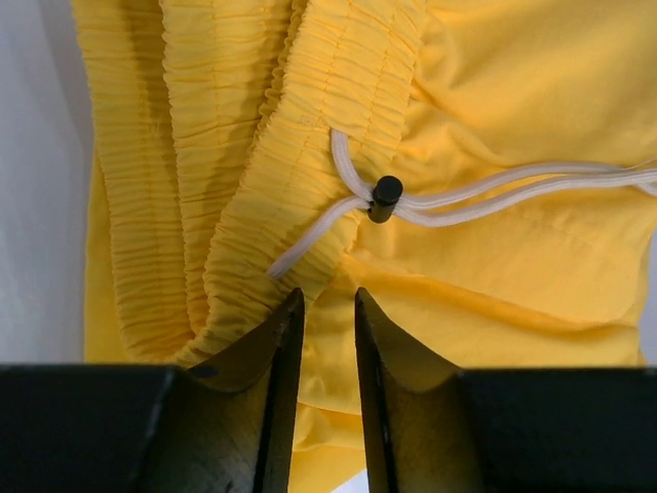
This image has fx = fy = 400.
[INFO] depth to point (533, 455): 3.0 centimetres
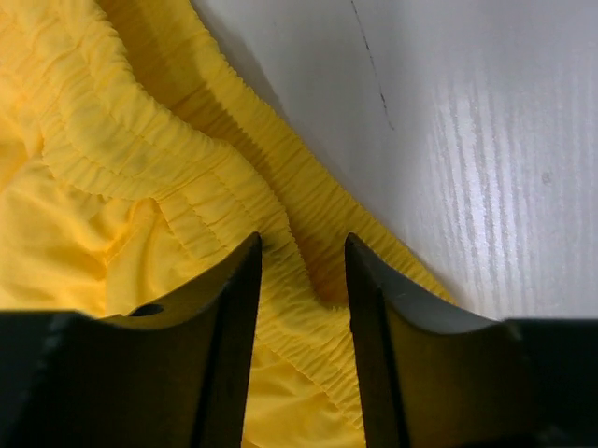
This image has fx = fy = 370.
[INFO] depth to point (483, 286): 17.1 centimetres
